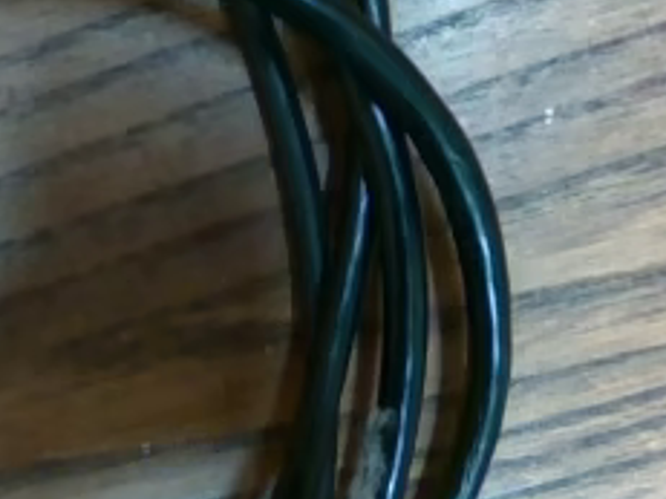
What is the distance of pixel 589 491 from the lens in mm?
121

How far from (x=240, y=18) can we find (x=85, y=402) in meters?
0.05

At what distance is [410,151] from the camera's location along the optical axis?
0.11 metres

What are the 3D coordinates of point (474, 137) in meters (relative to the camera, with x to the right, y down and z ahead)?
(0.016, -0.013, 0.113)

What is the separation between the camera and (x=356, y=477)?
0.12m

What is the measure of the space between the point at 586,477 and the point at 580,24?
55 mm

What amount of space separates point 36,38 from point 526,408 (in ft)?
0.24

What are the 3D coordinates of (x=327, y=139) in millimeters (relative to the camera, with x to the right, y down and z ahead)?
(-1, -13, 111)

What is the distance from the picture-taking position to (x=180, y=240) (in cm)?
10.9

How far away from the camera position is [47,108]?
0.10m

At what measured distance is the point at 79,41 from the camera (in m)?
0.10

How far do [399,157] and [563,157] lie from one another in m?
0.02

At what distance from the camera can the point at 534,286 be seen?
116 millimetres

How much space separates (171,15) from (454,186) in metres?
0.04

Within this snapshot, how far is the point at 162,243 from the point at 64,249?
1.2 cm

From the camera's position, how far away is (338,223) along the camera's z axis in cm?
11.1

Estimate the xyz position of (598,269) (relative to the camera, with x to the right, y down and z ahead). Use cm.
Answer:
(3.1, 0.2, 11.7)

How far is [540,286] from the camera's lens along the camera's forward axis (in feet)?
0.38
